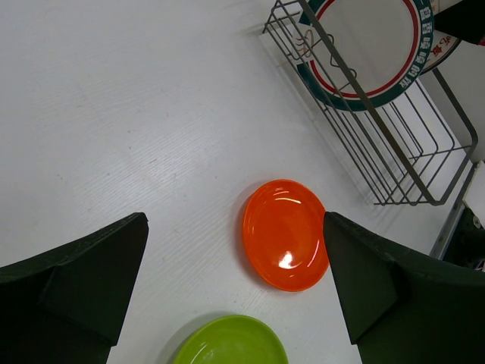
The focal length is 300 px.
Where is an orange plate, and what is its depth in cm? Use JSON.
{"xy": [283, 214], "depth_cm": 41.6}
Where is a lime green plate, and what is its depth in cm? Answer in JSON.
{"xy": [231, 339], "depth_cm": 33.4}
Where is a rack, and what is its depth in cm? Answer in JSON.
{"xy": [403, 155], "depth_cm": 41.6}
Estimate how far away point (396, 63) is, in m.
0.422
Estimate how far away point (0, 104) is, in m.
0.291
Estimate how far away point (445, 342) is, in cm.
6.3
